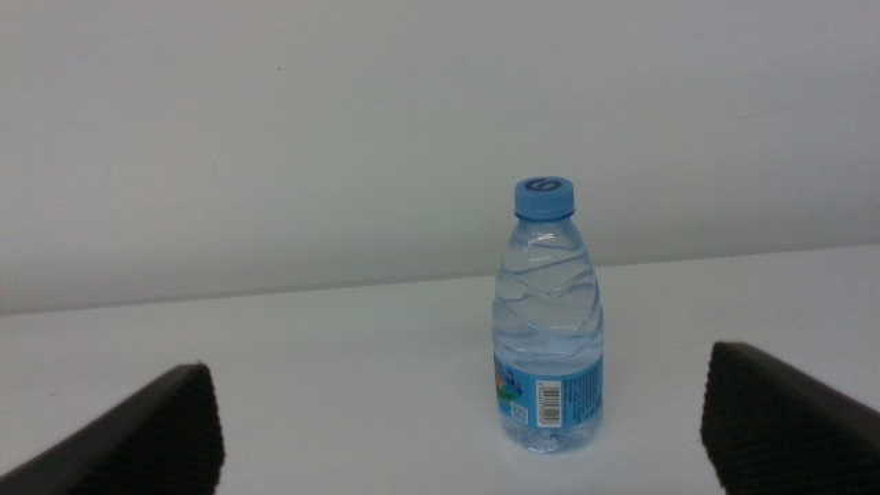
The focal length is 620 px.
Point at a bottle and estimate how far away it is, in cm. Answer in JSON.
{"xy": [547, 332], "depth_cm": 33.2}
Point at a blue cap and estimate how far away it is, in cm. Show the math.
Pixel: (542, 193)
Edges: (514, 198), (574, 198)
Size in pixels = 574 - 514 = 60 px
Actual size ~ 3.0 cm
Depth = focal length * actual size / size in pixels = 620 * 3.0 / 60 = 31.0 cm
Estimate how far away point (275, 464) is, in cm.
39.1
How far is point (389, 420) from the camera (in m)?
0.420
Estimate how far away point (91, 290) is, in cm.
67.2
